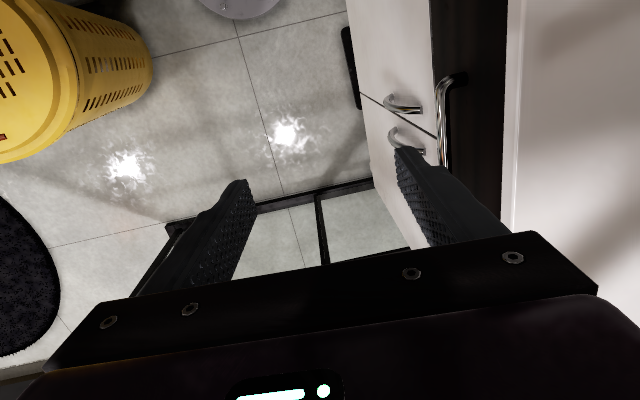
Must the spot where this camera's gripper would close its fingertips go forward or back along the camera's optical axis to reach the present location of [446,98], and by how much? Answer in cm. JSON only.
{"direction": "forward", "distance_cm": 15.3}

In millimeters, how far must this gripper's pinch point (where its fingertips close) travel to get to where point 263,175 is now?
1118

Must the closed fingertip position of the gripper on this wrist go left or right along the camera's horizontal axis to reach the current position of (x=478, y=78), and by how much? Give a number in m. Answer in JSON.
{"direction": "right", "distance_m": 0.155}

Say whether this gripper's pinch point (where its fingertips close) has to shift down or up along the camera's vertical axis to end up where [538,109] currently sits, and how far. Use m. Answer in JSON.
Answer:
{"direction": "up", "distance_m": 0.062}

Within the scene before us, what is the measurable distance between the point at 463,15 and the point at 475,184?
0.179 m

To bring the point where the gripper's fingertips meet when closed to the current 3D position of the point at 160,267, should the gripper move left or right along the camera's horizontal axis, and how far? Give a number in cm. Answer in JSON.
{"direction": "left", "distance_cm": 5.9}

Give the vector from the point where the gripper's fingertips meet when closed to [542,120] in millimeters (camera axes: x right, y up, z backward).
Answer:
(179, 54, -71)

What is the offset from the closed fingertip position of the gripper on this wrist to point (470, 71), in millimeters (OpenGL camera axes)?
(153, 122, -139)

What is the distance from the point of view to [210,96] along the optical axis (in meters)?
1.138

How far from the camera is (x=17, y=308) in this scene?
145.9 cm

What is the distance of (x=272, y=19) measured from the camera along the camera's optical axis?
1.050 meters

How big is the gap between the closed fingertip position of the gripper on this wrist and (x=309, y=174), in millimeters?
1106

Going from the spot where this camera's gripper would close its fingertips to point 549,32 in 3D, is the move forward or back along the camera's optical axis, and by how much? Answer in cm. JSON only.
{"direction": "forward", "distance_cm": 4.4}

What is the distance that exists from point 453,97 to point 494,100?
0.283 ft

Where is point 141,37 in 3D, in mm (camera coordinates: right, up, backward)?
(-592, 539, -1047)

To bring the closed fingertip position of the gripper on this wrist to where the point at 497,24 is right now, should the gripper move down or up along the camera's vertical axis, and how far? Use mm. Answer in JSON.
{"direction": "up", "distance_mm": 137}

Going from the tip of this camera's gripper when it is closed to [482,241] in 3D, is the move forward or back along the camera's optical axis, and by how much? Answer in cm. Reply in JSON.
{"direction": "back", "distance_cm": 11.4}

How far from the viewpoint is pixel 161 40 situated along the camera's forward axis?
41.51 inches

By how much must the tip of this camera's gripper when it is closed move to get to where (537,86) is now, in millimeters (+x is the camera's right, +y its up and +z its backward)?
(167, 78, -60)

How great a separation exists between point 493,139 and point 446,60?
4.86 inches
